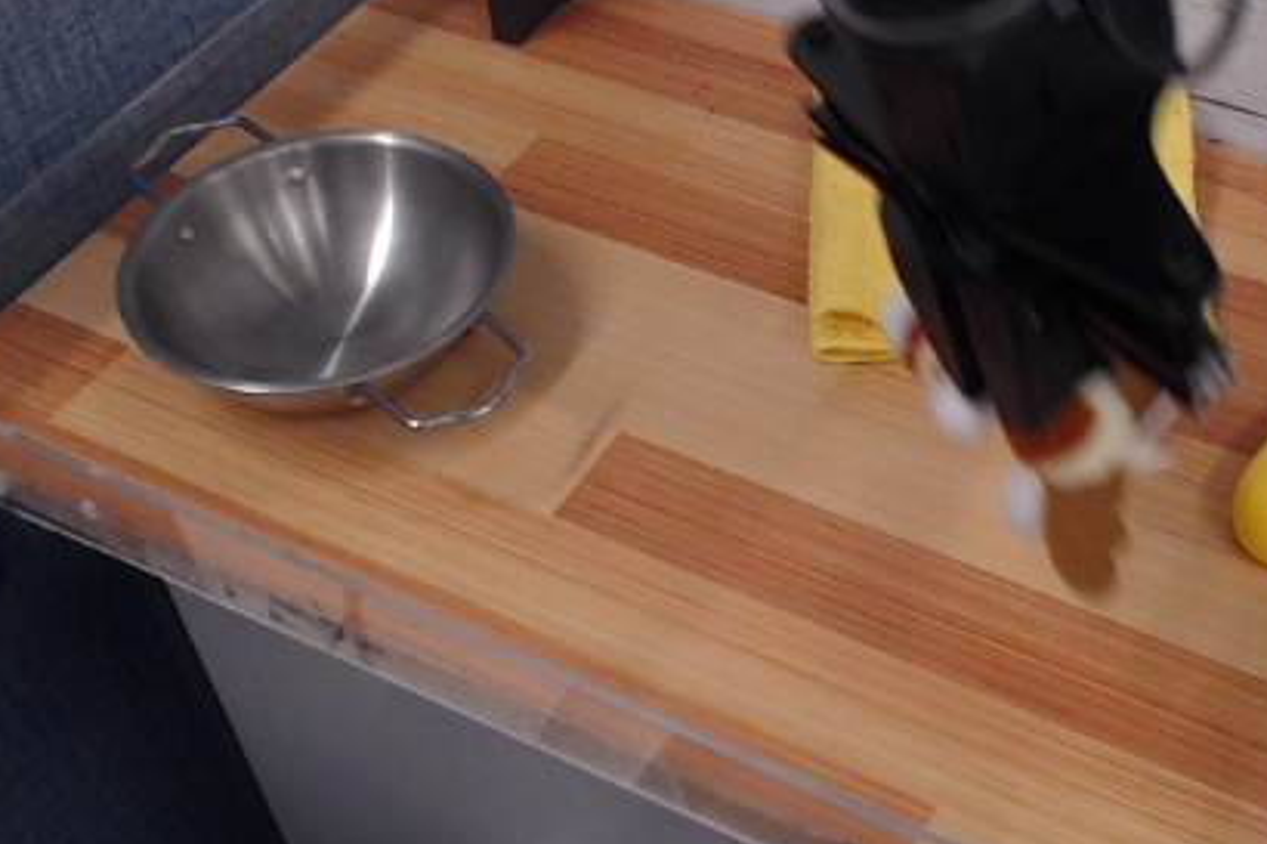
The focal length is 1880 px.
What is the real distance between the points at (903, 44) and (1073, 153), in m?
0.048
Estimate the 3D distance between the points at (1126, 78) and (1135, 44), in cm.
0.6
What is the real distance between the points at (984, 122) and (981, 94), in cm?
0.6
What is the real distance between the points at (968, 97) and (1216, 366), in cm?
6.1
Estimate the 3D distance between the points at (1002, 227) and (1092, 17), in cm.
3.7
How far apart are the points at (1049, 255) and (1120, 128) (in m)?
0.027
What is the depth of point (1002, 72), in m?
0.289
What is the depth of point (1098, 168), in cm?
31.0
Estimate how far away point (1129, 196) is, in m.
0.304
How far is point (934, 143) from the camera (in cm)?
30.6
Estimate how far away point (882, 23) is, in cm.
27.5
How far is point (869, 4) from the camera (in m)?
0.278
